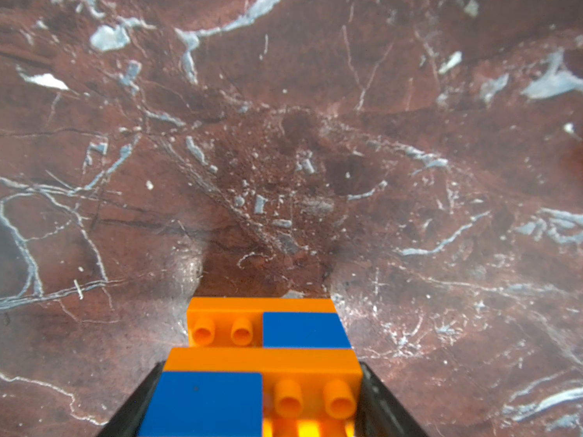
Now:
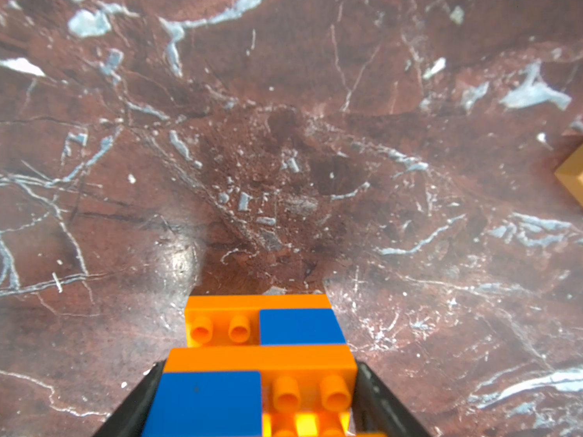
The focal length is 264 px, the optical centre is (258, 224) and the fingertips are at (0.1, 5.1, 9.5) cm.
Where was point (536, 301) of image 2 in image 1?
[573, 302]
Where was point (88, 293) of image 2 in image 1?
[108, 300]
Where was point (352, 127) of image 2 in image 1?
[367, 125]
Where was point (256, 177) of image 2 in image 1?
[271, 180]
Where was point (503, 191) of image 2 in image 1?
[530, 186]
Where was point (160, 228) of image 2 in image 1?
[177, 233]
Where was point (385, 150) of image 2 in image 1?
[402, 148]
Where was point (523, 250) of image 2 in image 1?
[555, 247]
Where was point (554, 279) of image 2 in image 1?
out of view
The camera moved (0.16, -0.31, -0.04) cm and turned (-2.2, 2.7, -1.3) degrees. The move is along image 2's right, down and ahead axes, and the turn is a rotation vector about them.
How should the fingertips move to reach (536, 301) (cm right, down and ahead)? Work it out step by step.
In image 1: (573, 302)
Lens distortion: small
Without the rotation = (573, 302) rotated by (2.2, -2.7, 1.3) degrees = (540, 294)
Shift in y = 294 − 301 = -7 px, too small to triangulate
Depth by eye ≈ 12.8 cm
Right of the camera ≈ 13.5 cm
Down from the camera ≈ 3.5 cm
From the fingertips = (right, down, depth) − fingertips = (13.5, 3.5, 12.8) − (0.1, 5.1, 9.5) = (13.4, -1.6, 3.3) cm
Would the fingertips close on that exact spot? no
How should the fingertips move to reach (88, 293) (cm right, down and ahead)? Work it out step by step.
In image 1: (108, 300)
Lens distortion: small
Without the rotation = (108, 300) rotated by (2.2, -2.7, 1.3) degrees = (91, 288)
Shift in y = 288 − 293 = -5 px, too small to triangulate
Depth by eye ≈ 11.9 cm
Right of the camera ≈ -7.7 cm
Down from the camera ≈ 2.9 cm
From the fingertips = (right, down, depth) − fingertips = (-7.7, 2.9, 11.9) − (0.1, 5.1, 9.5) = (-7.8, -2.2, 2.4) cm
Would the fingertips close on that exact spot? no
